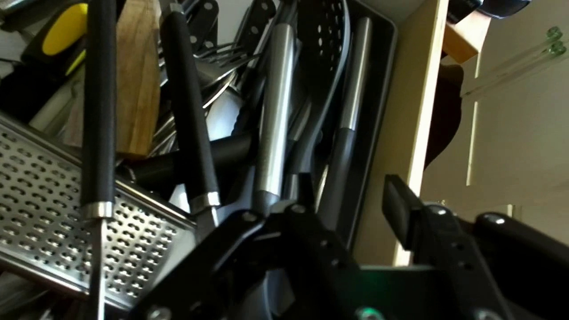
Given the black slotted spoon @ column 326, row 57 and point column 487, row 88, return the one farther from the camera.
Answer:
point column 487, row 88
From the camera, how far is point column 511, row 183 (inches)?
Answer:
about 31.4 inches
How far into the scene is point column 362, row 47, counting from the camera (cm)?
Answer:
about 31.4 centimeters
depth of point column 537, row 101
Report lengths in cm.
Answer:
about 84.0 centimeters
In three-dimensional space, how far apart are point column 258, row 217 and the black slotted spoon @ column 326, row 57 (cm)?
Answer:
about 22.3 centimeters
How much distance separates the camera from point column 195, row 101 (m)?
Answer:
about 0.192 meters
